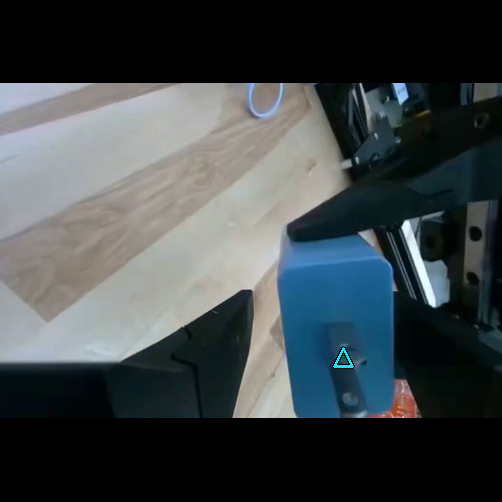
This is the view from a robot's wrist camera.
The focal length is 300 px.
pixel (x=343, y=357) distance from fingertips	4.1 cm
